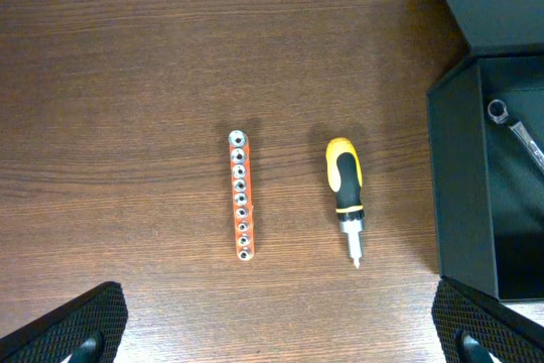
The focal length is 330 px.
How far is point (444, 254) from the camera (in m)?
0.300
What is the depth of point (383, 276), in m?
0.310
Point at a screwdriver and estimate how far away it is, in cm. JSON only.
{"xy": [345, 170], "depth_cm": 28.7}
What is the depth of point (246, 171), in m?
0.305
